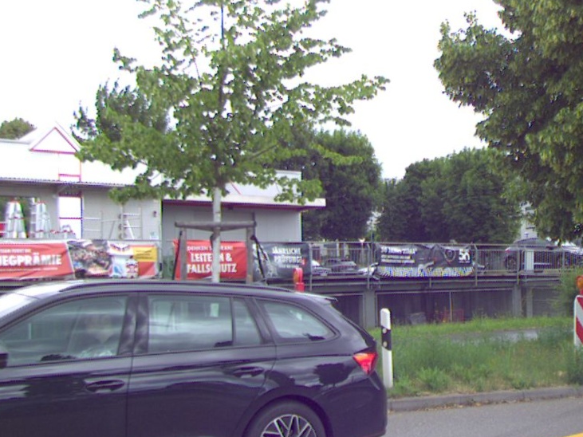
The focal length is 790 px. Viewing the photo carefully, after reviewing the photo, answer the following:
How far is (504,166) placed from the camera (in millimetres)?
15106

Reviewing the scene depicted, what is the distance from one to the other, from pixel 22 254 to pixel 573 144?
11.8 metres

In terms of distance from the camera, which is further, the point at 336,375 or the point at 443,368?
the point at 443,368

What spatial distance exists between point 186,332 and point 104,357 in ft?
2.20

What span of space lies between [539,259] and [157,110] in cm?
1989

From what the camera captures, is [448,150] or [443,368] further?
[448,150]

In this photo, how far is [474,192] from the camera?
211ft

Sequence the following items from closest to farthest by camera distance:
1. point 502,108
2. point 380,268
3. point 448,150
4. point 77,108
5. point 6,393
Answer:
point 6,393
point 502,108
point 380,268
point 77,108
point 448,150

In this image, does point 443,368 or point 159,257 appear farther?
point 159,257

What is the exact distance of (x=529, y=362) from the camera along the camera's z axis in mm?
11312

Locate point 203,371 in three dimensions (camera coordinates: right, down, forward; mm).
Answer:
(-570, 972, 5236)

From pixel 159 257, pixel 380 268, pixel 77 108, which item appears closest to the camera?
pixel 159 257

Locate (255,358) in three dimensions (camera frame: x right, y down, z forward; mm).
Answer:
(-239, 926, 5419)

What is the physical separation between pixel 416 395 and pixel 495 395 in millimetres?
1140

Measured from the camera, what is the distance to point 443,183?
72434 mm

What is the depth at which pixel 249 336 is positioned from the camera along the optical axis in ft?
19.3

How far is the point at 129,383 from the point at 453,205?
63.1 metres

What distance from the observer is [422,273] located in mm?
23657

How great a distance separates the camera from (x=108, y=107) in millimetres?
10039

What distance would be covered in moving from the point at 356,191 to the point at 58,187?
36.8 m

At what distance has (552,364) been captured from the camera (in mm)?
11450

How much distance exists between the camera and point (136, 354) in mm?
5147

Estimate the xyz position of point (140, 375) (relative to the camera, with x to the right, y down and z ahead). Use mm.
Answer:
(-942, 958, 5030)
